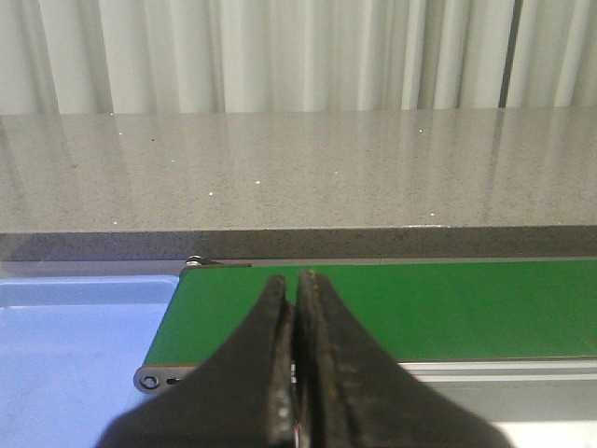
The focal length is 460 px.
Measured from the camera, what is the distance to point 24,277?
57.9 cm

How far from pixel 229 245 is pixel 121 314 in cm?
15.4

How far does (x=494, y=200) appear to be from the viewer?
24.14 inches

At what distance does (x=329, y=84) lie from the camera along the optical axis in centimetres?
112.3

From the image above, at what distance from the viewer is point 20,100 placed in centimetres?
114.7

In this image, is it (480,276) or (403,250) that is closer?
(480,276)

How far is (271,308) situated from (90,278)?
54.6 centimetres

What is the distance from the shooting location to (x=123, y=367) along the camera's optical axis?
18.72 inches

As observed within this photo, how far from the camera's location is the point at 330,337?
3.38 inches

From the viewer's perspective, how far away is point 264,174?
73.2cm

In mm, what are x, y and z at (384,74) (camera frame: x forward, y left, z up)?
(1109, -206, 312)

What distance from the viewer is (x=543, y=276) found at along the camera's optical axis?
1.582ft

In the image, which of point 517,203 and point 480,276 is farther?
point 517,203

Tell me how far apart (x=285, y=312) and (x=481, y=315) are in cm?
37.6

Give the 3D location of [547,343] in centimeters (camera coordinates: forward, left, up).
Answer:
(39.4, -21.2, -11.9)

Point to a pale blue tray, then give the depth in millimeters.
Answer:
(75,345), 507 millimeters

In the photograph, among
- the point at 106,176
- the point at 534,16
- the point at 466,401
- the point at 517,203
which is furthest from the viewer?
the point at 534,16

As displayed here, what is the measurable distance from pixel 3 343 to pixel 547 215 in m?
0.653
